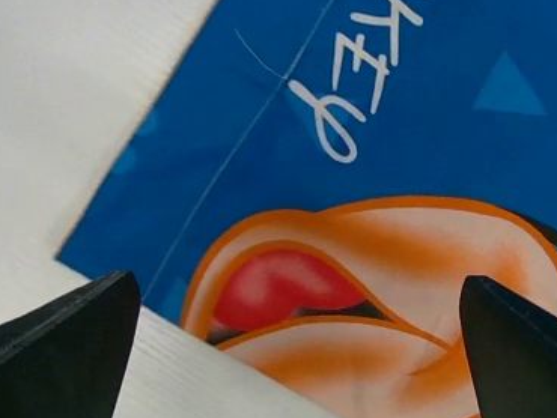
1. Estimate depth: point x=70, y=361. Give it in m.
0.114 m
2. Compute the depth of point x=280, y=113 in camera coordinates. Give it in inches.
10.8 in
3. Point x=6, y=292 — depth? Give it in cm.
28.1 cm
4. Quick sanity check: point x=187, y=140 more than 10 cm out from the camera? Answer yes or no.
yes
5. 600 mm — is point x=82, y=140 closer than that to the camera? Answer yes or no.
yes
